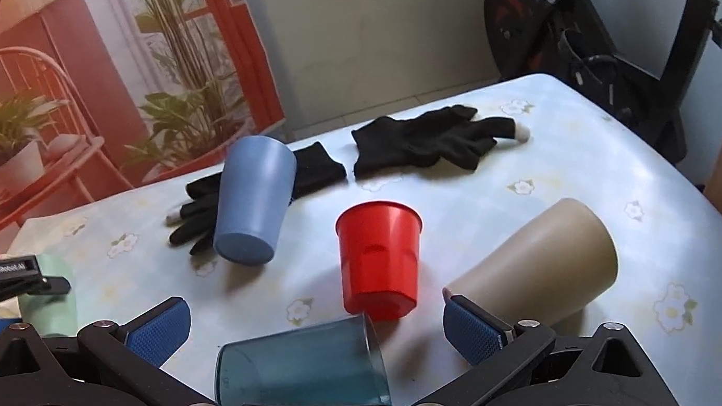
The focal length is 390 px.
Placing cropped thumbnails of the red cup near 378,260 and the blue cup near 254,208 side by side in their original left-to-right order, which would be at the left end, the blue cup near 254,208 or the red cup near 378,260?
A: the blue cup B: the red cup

A: the blue cup

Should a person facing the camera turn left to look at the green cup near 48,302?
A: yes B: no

B: no

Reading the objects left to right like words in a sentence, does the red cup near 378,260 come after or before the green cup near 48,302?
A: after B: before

A: after

